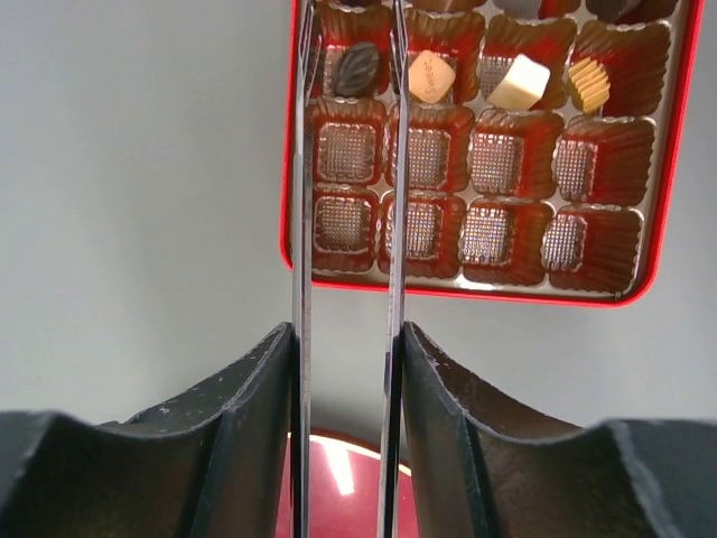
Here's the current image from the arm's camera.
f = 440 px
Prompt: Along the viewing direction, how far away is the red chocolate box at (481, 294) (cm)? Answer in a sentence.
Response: From the viewpoint of this photo, the red chocolate box at (481, 294) is 21.2 cm away.

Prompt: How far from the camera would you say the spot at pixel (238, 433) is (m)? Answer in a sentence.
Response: The spot at pixel (238, 433) appears at a camera distance of 0.070 m.

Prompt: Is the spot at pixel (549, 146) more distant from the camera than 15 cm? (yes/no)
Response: yes

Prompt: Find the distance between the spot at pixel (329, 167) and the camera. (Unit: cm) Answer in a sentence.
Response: The distance from the camera to the spot at pixel (329, 167) is 25.7 cm.

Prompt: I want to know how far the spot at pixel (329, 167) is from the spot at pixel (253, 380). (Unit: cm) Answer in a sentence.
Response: The distance separating the spot at pixel (329, 167) and the spot at pixel (253, 380) is roughly 18.4 cm.

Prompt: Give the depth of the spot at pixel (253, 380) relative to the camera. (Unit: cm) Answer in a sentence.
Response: Seen from the camera, the spot at pixel (253, 380) lies at a depth of 9.3 cm.

